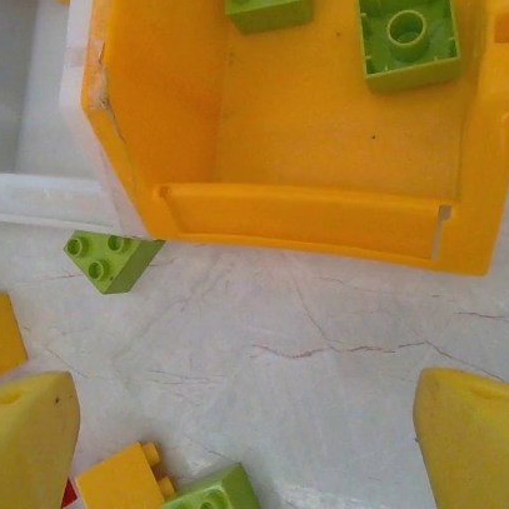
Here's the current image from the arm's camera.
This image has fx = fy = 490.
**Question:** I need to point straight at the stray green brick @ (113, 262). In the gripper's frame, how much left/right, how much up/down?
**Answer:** In the gripper frame, pointing the fingers straight at the stray green brick @ (113, 262) calls for a shift of 56 mm left and 43 mm down.

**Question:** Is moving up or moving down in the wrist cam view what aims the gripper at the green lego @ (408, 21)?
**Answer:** Up, toward the green lego @ (408, 21).

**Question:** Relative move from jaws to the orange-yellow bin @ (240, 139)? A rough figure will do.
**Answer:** You'd move 1 mm left, 6 mm up and 136 mm forward.

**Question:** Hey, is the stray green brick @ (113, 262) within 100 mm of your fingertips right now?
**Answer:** No.

